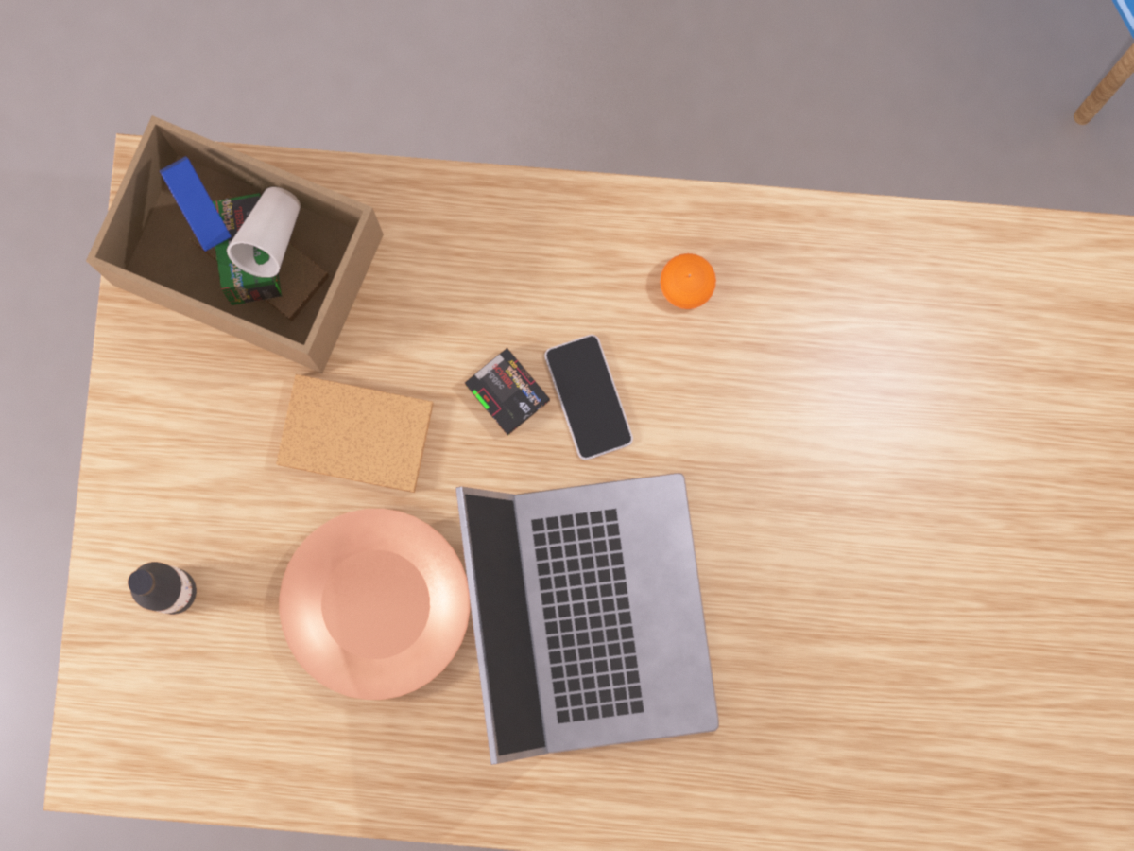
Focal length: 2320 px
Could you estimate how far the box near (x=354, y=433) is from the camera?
9.8 feet
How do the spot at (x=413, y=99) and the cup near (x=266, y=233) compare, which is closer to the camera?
The cup near (x=266, y=233)
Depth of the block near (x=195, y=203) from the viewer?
9.5 feet
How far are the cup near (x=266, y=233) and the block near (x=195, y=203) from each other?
0.3 feet
